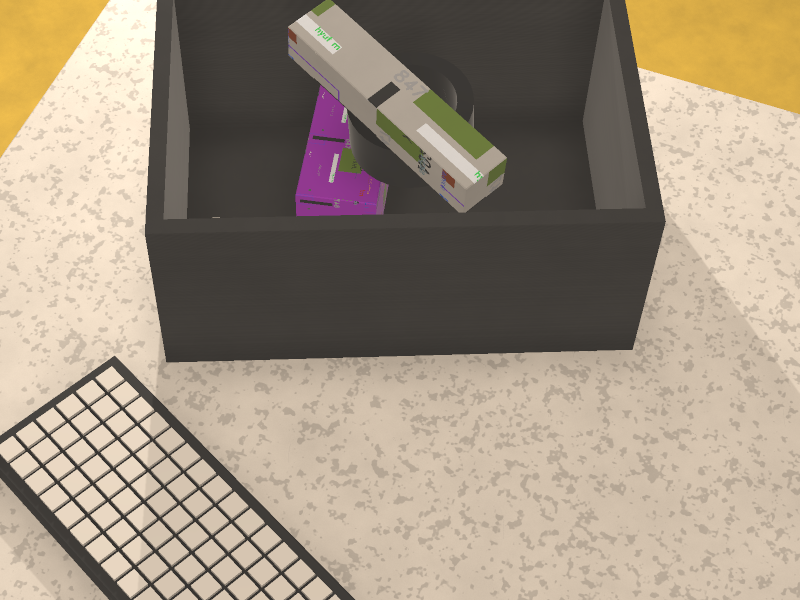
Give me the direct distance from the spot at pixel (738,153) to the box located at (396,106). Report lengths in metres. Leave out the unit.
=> 0.37
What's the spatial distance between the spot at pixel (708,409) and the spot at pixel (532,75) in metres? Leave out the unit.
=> 0.33
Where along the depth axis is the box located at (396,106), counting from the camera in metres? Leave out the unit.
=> 1.25
